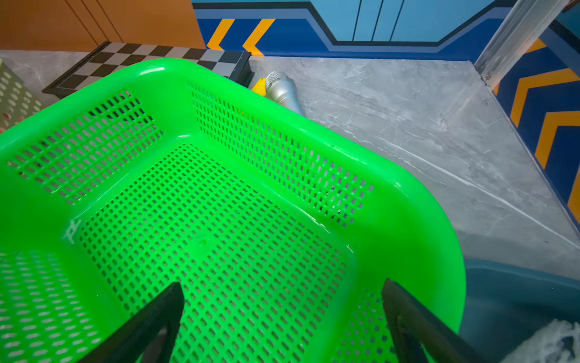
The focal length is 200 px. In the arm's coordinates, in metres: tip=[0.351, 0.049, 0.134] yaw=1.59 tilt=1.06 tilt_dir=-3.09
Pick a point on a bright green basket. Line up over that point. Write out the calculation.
Bright green basket: at (168, 179)
Where the gripper would land: (291, 310)
Offset right in the picture ≈ -0.164 m
Offset up in the picture ≈ 0.139 m
Picture right, in the arm's axes = (cos(yaw), sin(yaw)) = (cos(1.59), sin(1.59)) = (-0.019, 1.000)
Picture up, in the arm's axes = (-sin(yaw), cos(yaw)) = (-1.000, -0.019)
Move = offset right × picture right + offset up × picture up = -0.164 × (-0.019, 1.000) + 0.139 × (-1.000, -0.019) = (-0.136, -0.167) m
Goal = tip + move = (0.351, 0.049) + (-0.136, -0.167) = (0.215, -0.118) m
Length of the move = √((-0.136)² + (-0.167)²) = 0.215 m
Lined up already (within 0.02 m)? 0.215 ≥ 0.02, so no
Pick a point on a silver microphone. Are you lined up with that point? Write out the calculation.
Silver microphone: at (281, 86)
Where the gripper would land: (291, 310)
Offset right in the picture ≈ -0.012 m
Offset up in the picture ≈ 0.266 m
Picture right, in the arm's axes = (cos(yaw), sin(yaw)) = (cos(1.59), sin(1.59)) = (-0.019, 1.000)
Picture up, in the arm's axes = (-sin(yaw), cos(yaw)) = (-1.000, -0.019)
Move = offset right × picture right + offset up × picture up = -0.012 × (-0.019, 1.000) + 0.266 × (-1.000, -0.019) = (-0.266, -0.017) m
Goal = tip + move = (0.351, 0.049) + (-0.266, -0.017) = (0.085, 0.032) m
Length of the move = √((-0.266)² + (-0.017)²) = 0.267 m
Lined up (within 0.02 m)? 0.267 ≥ 0.02, so no
